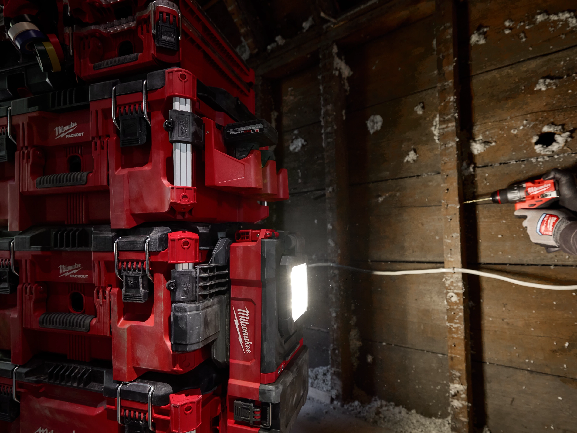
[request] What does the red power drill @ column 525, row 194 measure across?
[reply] 63mm
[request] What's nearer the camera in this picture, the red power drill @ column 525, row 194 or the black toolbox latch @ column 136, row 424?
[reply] The black toolbox latch
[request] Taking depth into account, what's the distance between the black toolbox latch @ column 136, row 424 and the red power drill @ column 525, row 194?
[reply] 973mm
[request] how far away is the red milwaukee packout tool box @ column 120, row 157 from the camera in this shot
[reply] 679mm
